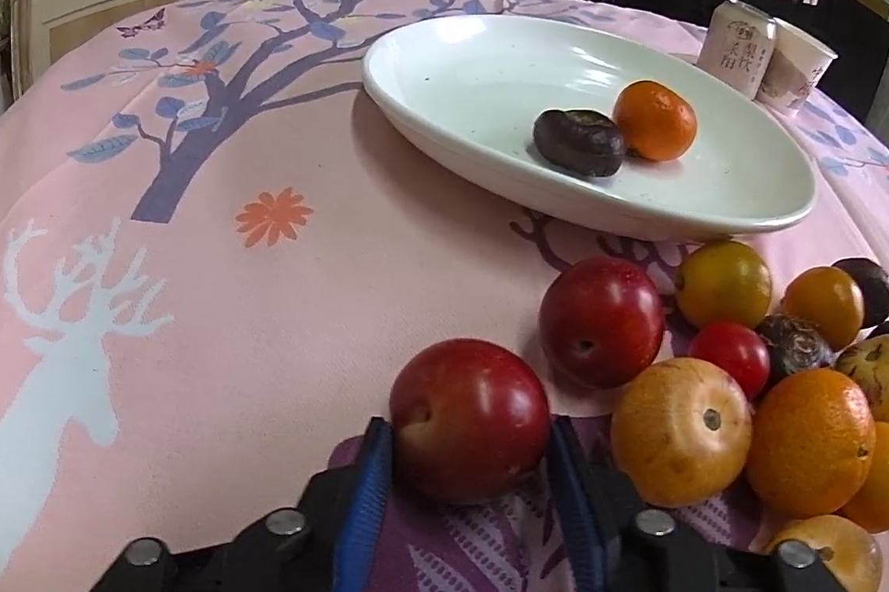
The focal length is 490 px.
Euclidean the red plum at (470, 421)–the round table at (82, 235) (m) ... 0.195
width across the red plum (m) ... 0.038
range to the round table (m) ... 0.166
